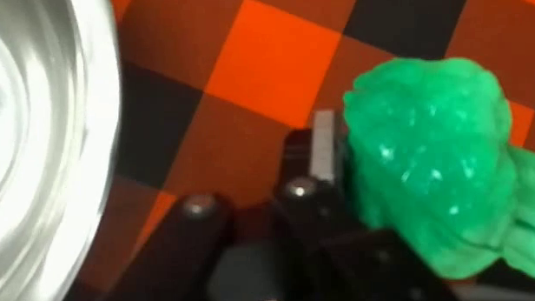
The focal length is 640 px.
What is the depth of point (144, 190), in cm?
24.0
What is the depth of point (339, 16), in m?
0.25
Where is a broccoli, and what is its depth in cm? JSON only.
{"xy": [431, 155], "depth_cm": 13.5}
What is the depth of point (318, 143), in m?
0.14
